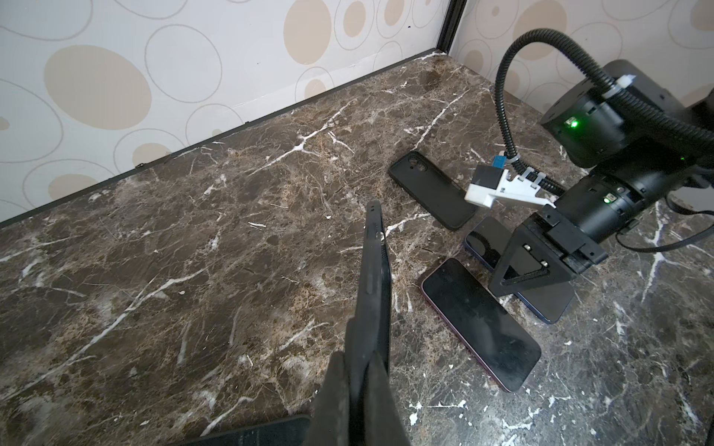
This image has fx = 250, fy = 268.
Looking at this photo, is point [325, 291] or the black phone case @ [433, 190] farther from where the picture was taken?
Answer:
black phone case @ [433, 190]
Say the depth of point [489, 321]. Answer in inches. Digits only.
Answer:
12.1
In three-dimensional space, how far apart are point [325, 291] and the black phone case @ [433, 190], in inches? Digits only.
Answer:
9.2
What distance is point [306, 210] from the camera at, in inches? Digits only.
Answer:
15.0
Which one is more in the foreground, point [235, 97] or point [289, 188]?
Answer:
point [289, 188]
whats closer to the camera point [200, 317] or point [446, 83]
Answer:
point [200, 317]
